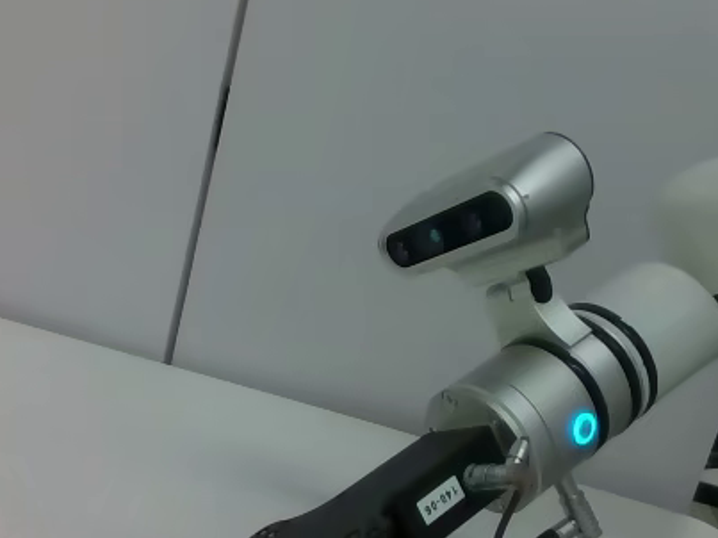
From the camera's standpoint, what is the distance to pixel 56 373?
2.327ft

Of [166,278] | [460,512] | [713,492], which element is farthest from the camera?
[713,492]

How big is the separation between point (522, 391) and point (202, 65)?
1.228 ft

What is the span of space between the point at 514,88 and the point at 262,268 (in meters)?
0.208

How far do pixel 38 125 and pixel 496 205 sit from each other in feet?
1.352

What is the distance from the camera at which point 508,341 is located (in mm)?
507

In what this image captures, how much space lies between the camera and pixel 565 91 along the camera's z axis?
2.349ft

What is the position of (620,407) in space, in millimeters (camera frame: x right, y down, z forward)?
(114, 60, 478)

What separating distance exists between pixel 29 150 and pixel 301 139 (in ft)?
0.633

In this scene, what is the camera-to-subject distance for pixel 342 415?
765 millimetres

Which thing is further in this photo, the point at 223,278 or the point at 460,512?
the point at 223,278

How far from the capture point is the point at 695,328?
508mm

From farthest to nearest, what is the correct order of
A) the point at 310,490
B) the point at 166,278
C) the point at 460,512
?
1. the point at 166,278
2. the point at 310,490
3. the point at 460,512

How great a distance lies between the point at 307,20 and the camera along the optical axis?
28.34 inches

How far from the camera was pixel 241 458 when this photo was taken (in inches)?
25.61

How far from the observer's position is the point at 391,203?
742mm

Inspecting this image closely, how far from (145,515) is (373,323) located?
0.258m

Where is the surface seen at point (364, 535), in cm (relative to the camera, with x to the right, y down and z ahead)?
(0.2, 10.0, 40.4)

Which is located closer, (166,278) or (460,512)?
(460,512)

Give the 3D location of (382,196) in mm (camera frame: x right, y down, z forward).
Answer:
(16, -49, 741)

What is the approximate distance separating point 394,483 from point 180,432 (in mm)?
273

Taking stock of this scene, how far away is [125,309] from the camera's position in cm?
77.6

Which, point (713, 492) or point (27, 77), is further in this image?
point (713, 492)
